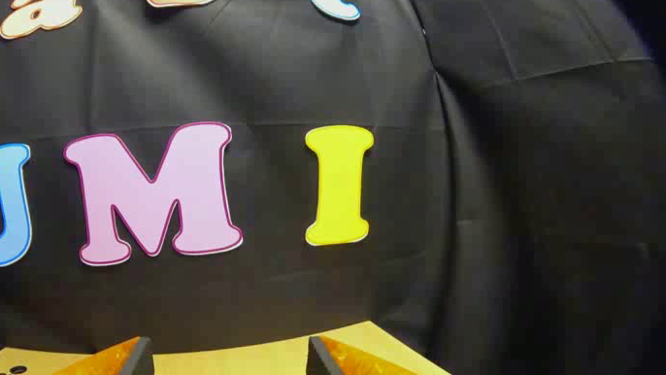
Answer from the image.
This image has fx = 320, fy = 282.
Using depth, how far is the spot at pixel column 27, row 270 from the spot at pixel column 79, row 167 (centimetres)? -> Roughly 30.9 cm.
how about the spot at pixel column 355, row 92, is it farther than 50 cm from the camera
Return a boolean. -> True
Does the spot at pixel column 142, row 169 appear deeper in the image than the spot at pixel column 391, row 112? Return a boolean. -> False
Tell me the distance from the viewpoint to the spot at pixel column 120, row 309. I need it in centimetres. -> Roughly 52.5 cm.
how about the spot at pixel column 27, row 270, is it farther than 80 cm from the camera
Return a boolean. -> False
